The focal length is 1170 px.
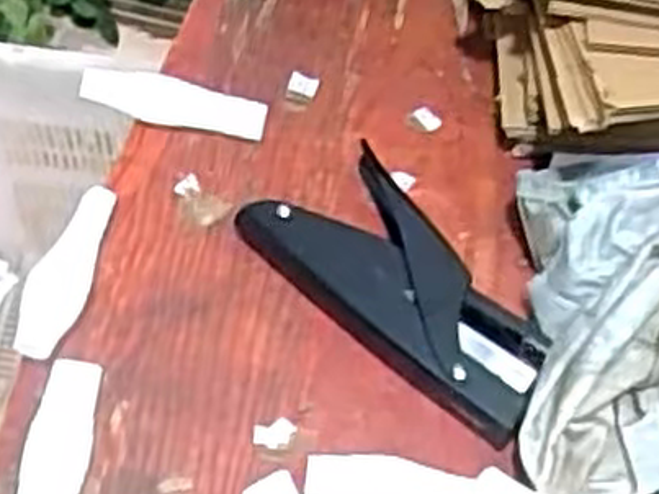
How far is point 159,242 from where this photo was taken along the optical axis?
1.835 feet

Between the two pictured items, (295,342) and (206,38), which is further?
(206,38)

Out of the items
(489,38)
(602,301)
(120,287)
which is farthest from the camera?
(489,38)

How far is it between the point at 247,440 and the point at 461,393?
9.3 cm

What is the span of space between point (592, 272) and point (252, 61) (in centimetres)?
21.5

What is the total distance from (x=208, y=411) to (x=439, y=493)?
0.104 m

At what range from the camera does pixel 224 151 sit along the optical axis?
0.589 metres

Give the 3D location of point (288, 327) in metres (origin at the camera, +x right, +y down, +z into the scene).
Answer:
(-0.019, 0.037, 0.535)

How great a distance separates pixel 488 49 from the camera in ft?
2.031

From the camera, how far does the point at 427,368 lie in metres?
0.504

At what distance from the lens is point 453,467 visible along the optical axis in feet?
1.603

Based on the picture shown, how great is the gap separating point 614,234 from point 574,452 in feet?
0.311

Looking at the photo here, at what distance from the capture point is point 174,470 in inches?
19.61

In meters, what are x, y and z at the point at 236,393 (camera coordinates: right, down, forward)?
(-0.041, 0.064, 0.516)

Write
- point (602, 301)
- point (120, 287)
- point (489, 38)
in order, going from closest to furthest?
1. point (602, 301)
2. point (120, 287)
3. point (489, 38)

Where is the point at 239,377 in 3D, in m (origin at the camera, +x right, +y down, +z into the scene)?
(-0.040, 0.057, 0.521)

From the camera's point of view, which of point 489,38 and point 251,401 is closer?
point 251,401

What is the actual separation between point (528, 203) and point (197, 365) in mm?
166

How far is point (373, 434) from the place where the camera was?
1.656 feet

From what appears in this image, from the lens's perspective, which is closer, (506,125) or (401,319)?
(401,319)

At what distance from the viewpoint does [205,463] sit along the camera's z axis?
49.7 cm

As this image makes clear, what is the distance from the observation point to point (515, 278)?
55.5 centimetres

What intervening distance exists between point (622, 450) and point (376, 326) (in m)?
0.114
